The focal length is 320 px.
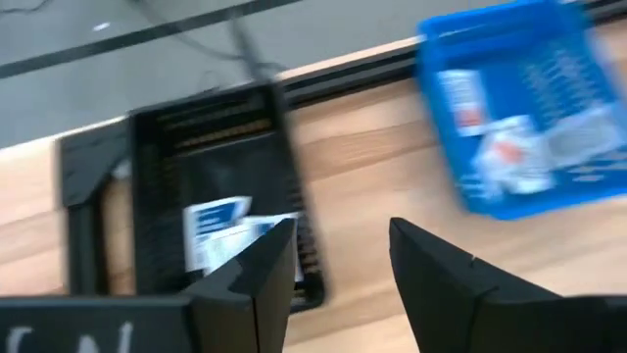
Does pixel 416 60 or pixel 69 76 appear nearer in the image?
pixel 416 60

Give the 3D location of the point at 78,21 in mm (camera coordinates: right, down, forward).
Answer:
(-1064, -710, 1408)

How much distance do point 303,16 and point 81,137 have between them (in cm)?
129.5

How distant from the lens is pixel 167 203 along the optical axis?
9.29 inches

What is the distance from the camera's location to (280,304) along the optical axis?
8.0 cm

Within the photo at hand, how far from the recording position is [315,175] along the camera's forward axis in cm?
25.6

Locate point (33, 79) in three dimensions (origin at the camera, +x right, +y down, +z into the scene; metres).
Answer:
(-1.185, -0.418, 1.319)

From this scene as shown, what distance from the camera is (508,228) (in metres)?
0.237

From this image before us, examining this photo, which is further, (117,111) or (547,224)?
(117,111)

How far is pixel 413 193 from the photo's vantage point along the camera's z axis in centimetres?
24.9

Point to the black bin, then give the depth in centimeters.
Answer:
(212, 191), 25.1 centimeters

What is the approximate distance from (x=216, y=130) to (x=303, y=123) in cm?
7.2

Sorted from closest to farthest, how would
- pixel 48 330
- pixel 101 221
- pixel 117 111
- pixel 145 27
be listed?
1. pixel 48 330
2. pixel 101 221
3. pixel 117 111
4. pixel 145 27

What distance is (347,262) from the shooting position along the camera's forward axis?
0.769 feet

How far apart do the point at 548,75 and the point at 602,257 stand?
14.2 centimetres

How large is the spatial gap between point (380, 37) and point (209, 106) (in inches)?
48.77

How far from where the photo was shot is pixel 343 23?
1327 mm

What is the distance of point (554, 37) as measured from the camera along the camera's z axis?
238 mm
